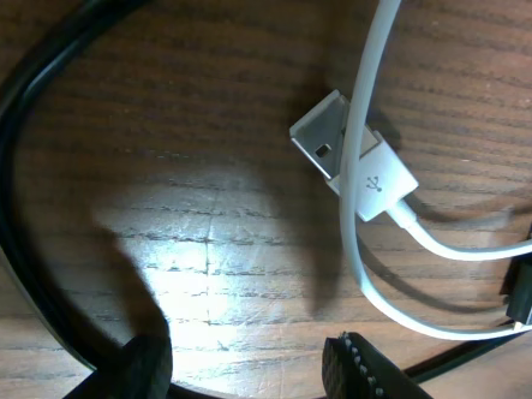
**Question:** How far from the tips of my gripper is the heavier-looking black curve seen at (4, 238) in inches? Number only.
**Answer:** 2.3

